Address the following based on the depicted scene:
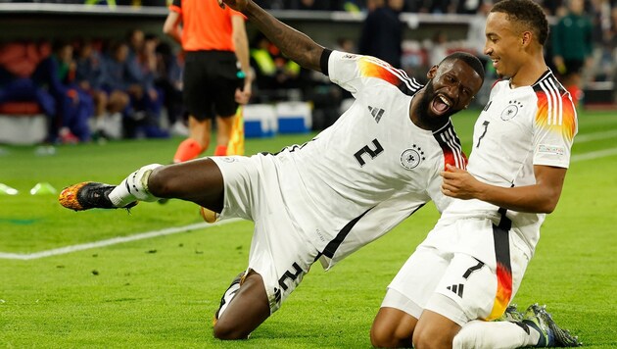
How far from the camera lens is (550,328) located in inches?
224

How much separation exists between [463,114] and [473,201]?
21.1 metres

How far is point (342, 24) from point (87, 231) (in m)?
19.8

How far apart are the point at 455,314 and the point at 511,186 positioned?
2.21 feet

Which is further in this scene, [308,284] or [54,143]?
[54,143]

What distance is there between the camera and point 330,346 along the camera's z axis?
573 centimetres

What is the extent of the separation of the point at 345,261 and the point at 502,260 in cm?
322

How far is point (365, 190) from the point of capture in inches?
239

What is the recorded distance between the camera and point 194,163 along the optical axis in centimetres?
607

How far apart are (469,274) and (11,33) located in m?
17.7

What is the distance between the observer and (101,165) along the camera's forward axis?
15.4 meters

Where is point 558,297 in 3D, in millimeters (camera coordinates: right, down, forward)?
(1567, 770, 7062)

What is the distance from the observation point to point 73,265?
26.9 feet

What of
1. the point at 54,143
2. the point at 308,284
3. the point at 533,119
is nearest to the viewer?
the point at 533,119

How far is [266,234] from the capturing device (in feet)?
20.1

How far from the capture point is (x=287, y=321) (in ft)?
21.0

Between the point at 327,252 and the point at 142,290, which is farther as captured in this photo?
the point at 142,290

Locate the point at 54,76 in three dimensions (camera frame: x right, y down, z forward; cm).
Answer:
(-433, -166, 1923)

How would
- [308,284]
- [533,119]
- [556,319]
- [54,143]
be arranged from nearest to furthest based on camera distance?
[533,119], [556,319], [308,284], [54,143]

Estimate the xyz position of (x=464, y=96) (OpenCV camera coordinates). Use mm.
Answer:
(795, -396, 5738)

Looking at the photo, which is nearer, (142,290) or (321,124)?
(142,290)

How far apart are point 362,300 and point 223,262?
1706 mm

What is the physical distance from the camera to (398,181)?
604cm
